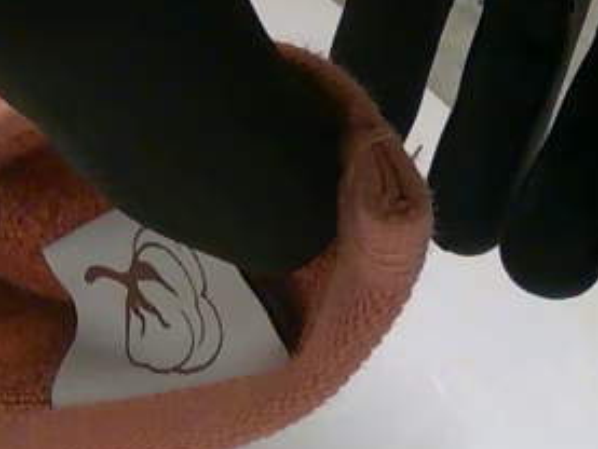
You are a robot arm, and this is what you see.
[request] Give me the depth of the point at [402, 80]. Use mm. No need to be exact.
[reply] 160 millimeters.
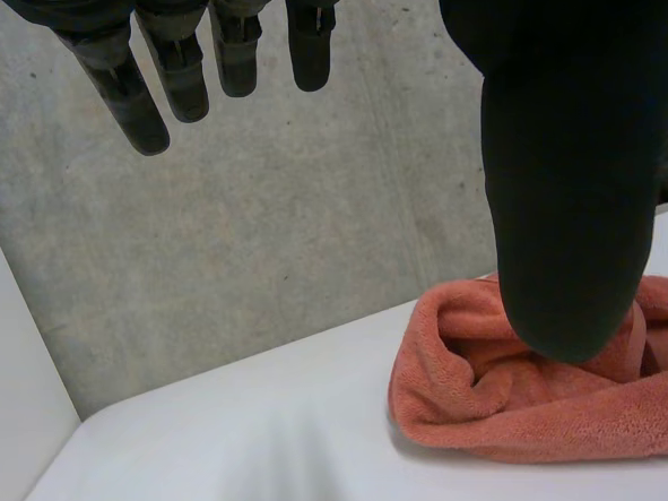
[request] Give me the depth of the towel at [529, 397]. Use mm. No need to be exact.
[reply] 336 millimeters.
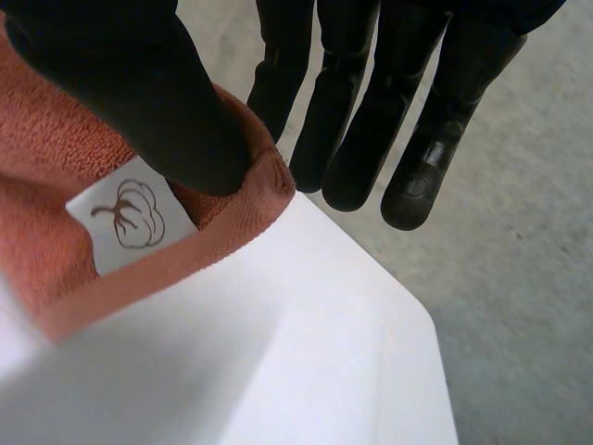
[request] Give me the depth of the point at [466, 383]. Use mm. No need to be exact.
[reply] 734 millimeters.
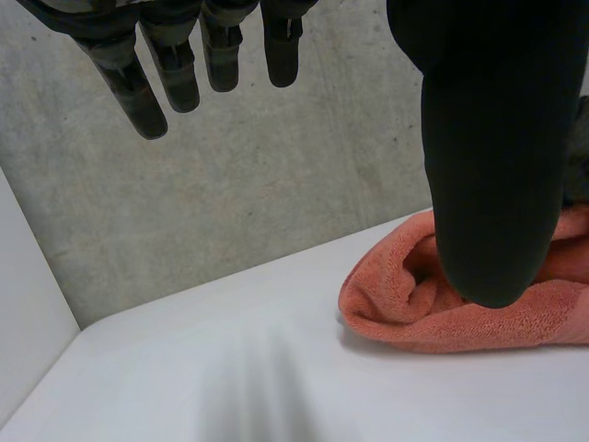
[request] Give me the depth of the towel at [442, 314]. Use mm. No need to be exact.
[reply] 316 millimeters.
